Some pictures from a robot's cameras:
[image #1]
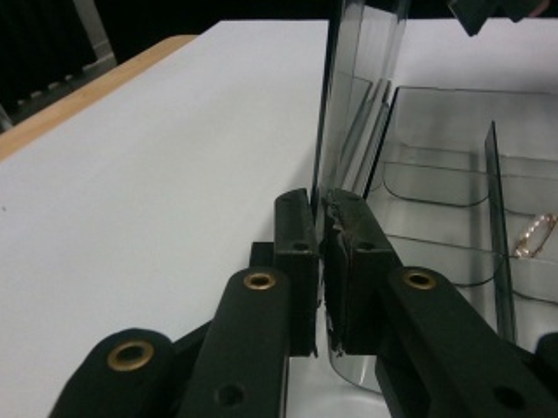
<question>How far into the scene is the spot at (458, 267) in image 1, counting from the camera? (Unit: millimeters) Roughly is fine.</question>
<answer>171 mm.</answer>
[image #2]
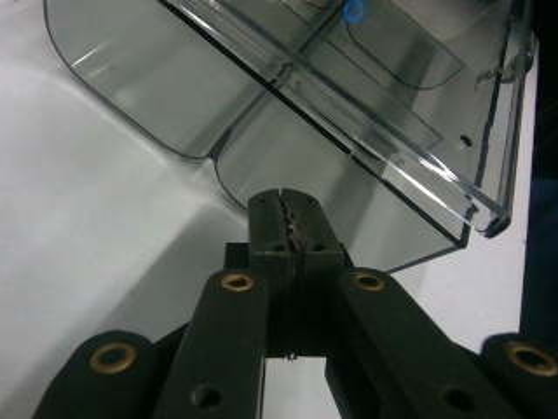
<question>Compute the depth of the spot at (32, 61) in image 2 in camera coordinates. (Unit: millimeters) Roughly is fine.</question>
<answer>107 mm.</answer>
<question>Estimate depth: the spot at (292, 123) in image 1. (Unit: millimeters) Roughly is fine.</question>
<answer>317 mm.</answer>
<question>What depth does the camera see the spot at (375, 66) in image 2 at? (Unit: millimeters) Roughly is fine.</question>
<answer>191 mm.</answer>
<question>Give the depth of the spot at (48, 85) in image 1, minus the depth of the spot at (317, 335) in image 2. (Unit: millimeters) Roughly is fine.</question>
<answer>1941 mm.</answer>
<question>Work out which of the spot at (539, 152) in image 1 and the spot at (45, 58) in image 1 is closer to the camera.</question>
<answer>The spot at (539, 152) in image 1.</answer>
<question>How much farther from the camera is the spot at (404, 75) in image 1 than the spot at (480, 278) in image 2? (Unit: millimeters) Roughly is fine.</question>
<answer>205 mm.</answer>
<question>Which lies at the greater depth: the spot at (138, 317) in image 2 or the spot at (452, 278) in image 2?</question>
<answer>The spot at (452, 278) in image 2.</answer>
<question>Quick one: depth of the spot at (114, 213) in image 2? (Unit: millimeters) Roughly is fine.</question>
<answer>101 mm.</answer>
